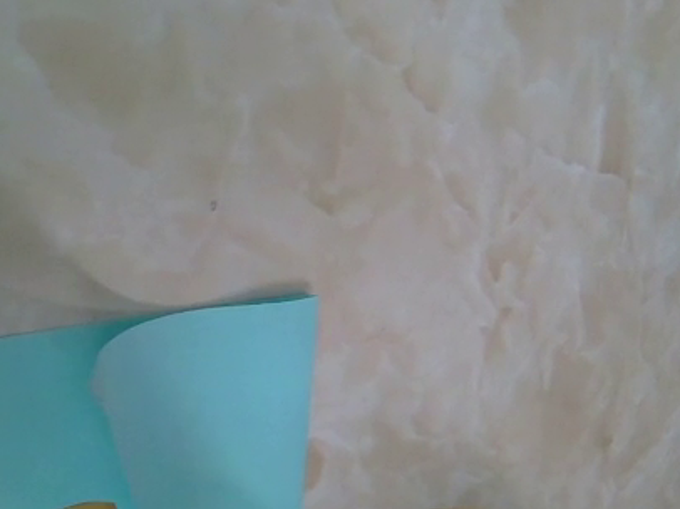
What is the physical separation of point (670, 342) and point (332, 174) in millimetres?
272

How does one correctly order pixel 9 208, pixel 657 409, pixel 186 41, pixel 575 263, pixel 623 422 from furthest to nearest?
1. pixel 657 409
2. pixel 623 422
3. pixel 575 263
4. pixel 186 41
5. pixel 9 208

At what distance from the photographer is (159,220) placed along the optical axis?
14.1 centimetres

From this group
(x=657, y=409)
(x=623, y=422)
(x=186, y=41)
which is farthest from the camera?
(x=657, y=409)

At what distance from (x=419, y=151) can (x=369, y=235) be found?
30mm

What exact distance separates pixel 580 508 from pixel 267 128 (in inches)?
10.49

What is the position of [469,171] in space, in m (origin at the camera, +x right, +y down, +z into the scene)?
(0.040, -0.026, 0.216)

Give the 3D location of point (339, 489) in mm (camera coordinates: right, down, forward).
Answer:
(0, 72, 198)

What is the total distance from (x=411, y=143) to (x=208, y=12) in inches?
2.92

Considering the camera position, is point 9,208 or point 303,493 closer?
point 9,208

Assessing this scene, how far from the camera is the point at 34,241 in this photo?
123mm

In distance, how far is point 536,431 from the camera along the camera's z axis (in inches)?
11.08

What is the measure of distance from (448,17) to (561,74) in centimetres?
6.7

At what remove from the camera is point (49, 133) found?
122 millimetres

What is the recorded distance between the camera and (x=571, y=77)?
0.249 metres

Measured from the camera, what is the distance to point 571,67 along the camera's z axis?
0.248 meters

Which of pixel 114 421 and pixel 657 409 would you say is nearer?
pixel 114 421

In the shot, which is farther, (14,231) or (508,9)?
(508,9)

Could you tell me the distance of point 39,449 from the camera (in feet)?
0.423

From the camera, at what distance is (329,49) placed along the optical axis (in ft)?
0.550

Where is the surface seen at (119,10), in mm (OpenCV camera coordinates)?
(-43, -48, 128)

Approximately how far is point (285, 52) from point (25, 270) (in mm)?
78

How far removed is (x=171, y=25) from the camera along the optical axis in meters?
0.137
